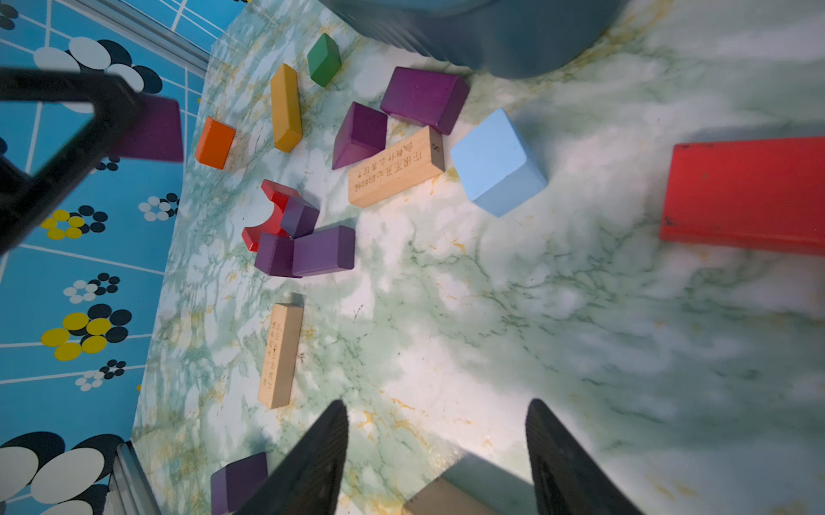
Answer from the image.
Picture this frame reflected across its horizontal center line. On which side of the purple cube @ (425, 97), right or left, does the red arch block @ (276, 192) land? left
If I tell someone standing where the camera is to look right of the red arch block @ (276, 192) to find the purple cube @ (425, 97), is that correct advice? yes
